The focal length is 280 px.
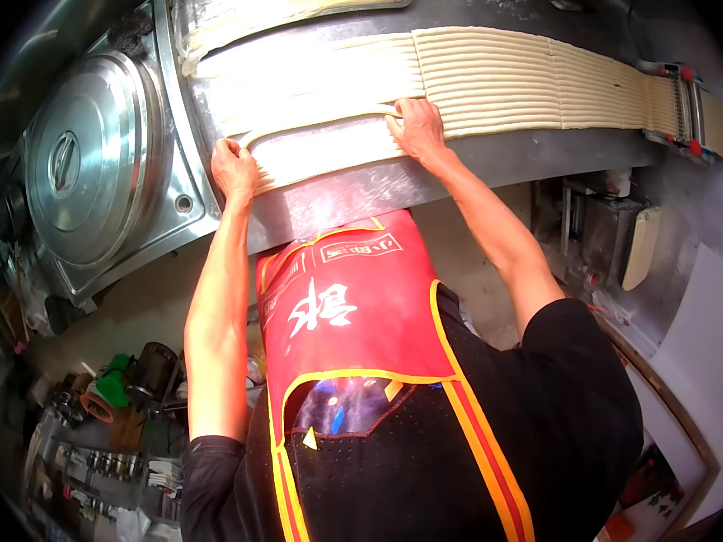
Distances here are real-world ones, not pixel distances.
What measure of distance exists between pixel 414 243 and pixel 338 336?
0.915 ft

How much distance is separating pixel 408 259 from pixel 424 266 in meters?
0.027

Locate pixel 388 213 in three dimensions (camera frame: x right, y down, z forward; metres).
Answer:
(0.059, -0.123, 0.589)

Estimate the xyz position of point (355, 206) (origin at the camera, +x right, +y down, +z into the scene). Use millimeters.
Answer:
(-14, -137, 582)

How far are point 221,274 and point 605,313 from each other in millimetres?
2016

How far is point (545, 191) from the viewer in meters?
1.495

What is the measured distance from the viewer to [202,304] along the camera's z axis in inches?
12.55

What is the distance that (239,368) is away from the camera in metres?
0.306

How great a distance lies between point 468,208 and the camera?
1.392 feet

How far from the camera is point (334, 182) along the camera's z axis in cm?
55.2

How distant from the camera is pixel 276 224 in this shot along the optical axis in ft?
1.900

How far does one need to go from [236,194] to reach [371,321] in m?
0.316

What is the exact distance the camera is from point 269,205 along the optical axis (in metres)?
0.559

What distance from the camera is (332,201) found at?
568 mm

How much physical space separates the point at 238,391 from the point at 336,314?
15.7cm

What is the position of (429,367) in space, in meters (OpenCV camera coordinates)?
(0.057, 0.080, 0.216)

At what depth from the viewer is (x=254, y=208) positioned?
0.554 m

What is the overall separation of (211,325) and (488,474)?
1.081ft
